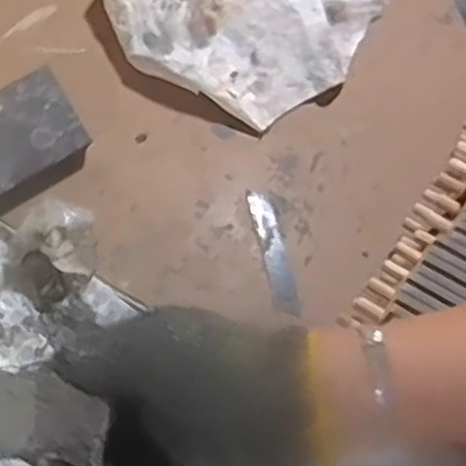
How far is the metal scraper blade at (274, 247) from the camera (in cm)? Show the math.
Edge pixels: (258, 193), (290, 315)
Actual span: about 9.3 cm
Span in the image = sqrt((290 - 258)^2 + (315 - 193)^2) = 126 px
Focal length: about 760 px
Depth = focal length * actual span / span in the image = 760 * 9.3 / 126 = 56.1 cm
